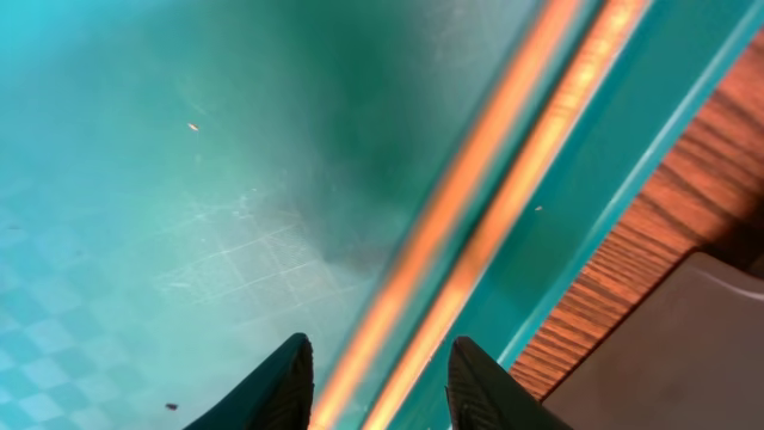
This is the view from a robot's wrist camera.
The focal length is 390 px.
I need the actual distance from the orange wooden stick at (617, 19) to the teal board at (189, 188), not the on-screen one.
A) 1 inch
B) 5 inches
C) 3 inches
B
